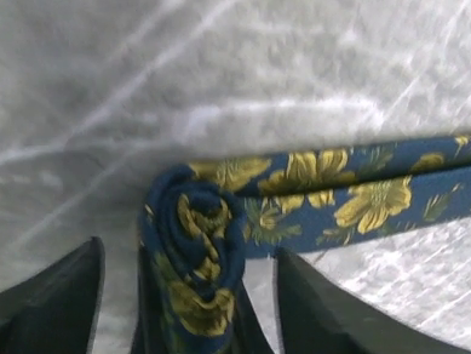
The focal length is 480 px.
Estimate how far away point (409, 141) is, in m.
0.22
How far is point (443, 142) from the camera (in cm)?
23.0
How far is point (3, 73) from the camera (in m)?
0.14
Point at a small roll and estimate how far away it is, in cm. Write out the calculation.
Position in the image: (196, 273)
Edges: (153, 275), (242, 272)
Size in the image = √((242 - 153)² + (275 - 272)²) = 89 px
True size ≈ 2.8 cm
Distance from the camera = focal length × true size / size in the image = 480 × 2.8 / 89 = 15.1 cm
